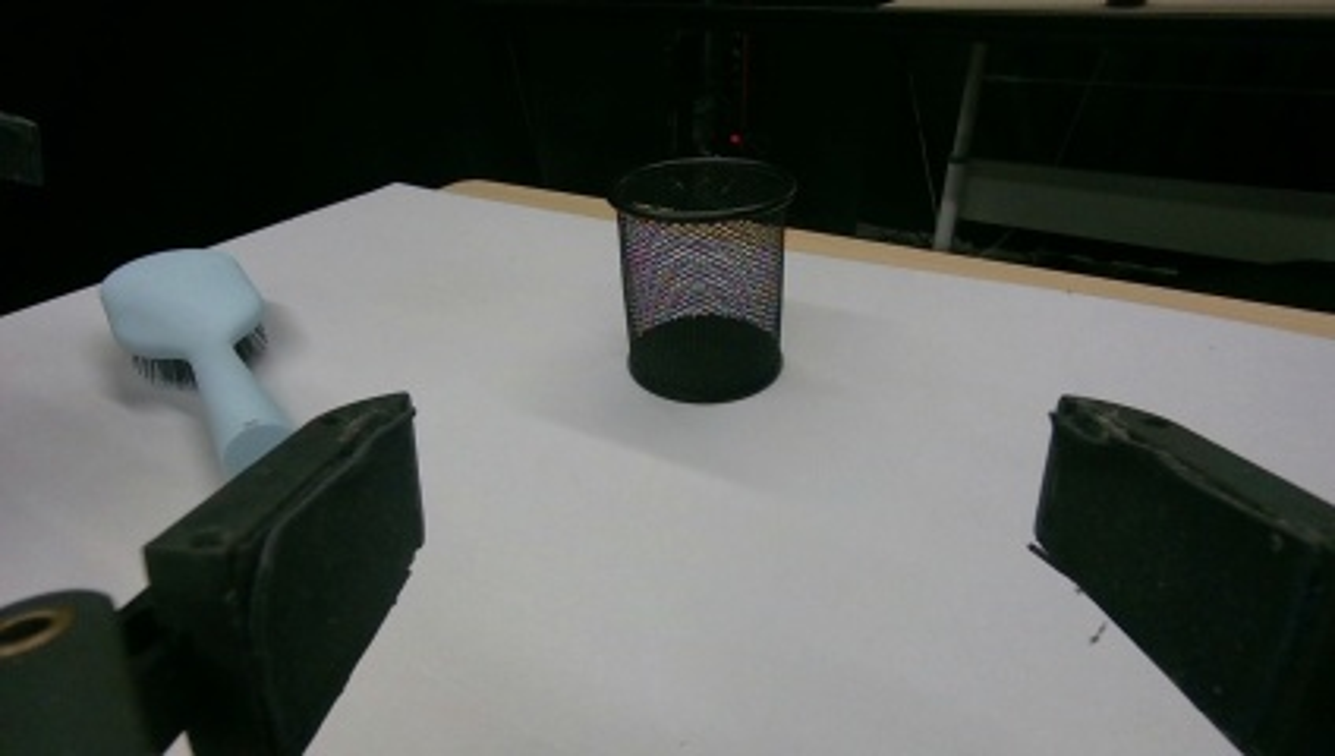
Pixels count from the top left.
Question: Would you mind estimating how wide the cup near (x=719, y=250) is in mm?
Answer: about 74mm

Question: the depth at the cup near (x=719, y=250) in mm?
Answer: about 299mm

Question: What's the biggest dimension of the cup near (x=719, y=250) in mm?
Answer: about 128mm

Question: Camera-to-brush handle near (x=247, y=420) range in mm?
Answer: about 292mm

